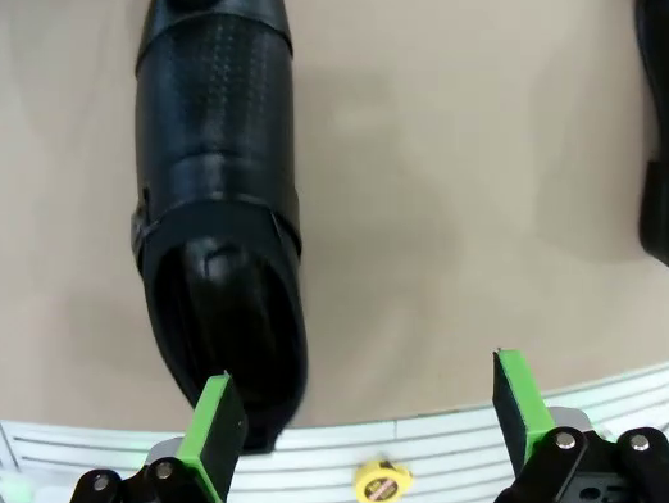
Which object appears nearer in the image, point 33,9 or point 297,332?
point 297,332

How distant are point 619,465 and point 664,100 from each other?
28.2 cm

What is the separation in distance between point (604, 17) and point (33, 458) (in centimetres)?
73.1

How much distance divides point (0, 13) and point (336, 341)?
31.6 cm

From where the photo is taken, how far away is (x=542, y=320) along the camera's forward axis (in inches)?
12.34

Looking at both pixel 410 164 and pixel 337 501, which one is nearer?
pixel 410 164

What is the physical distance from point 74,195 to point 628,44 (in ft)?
1.278

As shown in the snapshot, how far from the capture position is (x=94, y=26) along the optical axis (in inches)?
9.11

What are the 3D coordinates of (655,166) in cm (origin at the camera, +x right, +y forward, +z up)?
(23.2, 27.9, 6.1)

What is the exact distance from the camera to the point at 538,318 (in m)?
0.312

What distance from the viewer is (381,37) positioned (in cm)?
25.3

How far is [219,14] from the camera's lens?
0.645 feet

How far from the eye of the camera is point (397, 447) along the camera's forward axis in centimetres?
49.3

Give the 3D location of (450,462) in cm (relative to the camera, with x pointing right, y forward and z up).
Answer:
(13.6, 50.9, -25.4)

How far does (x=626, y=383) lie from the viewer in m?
0.509

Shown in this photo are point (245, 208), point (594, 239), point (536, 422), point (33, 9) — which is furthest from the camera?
point (594, 239)

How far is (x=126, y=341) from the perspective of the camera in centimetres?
28.5

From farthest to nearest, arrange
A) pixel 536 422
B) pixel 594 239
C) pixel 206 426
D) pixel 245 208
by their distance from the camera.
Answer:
pixel 594 239 → pixel 245 208 → pixel 206 426 → pixel 536 422

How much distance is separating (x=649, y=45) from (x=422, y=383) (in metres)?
0.295

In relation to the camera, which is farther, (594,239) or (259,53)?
(594,239)

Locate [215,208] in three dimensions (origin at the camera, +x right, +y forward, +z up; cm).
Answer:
(-4.6, 17.5, 1.6)

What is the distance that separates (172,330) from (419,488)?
0.442m

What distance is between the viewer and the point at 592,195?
29.2 cm
